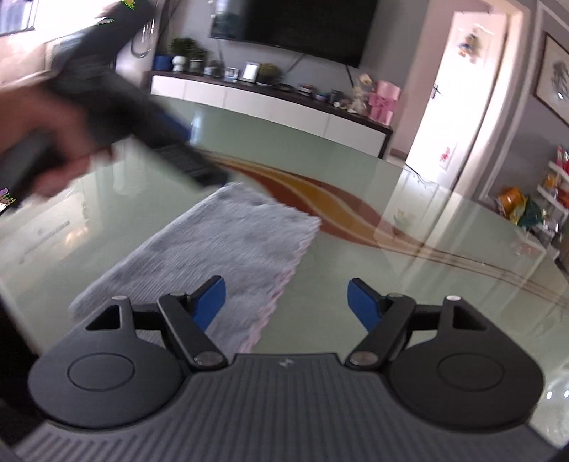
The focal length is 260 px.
Is it more than 20 inches from the camera to the spot at (x=140, y=192)?
[A] Yes
[B] No
[B]
Say how far the spot at (x=386, y=257) is from the spot at (x=225, y=199).
[A] 33.6 inches
[B] 7.5 inches
[C] 12.4 inches
[D] 20.4 inches
[B]
I'm checking: the spot at (x=441, y=214) further than 8 inches from the camera?
[A] Yes
[B] No
[A]
How far off is the spot at (x=223, y=56) from whoever took this picture?
[A] 348.0 inches
[B] 159.4 inches
[C] 33.5 inches
[D] 73.0 inches
[D]
please estimate depth for the spot at (x=225, y=199)
[A] 11.2 inches
[B] 5.5 inches
[A]
Say the depth of the spot at (x=435, y=117).
[A] 133.0 inches
[B] 89.6 inches
[B]
Checking: how far is the spot at (x=223, y=56) from the spot at (x=435, y=117)?
[A] 84.0 inches
[B] 20.7 inches
[C] 33.0 inches
[D] 52.6 inches
[A]
